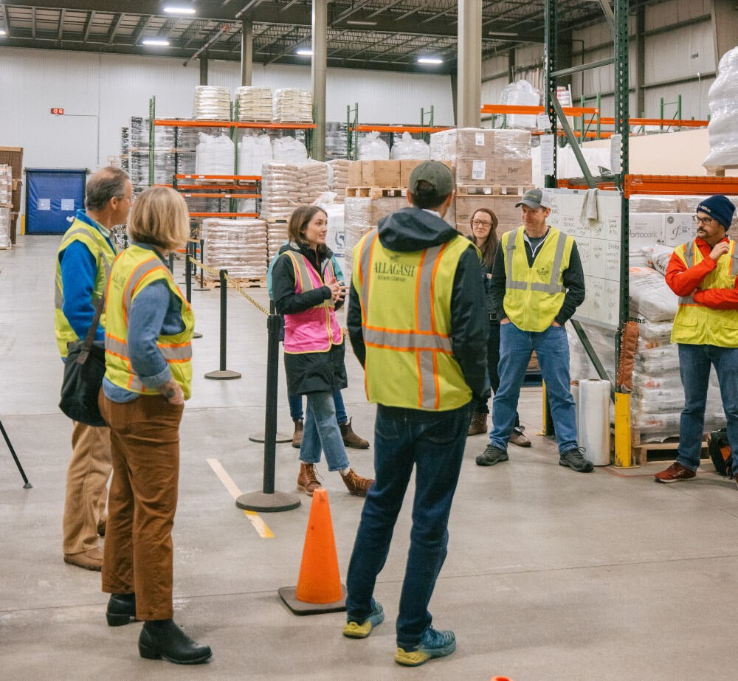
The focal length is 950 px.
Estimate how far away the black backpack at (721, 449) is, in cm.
645.7
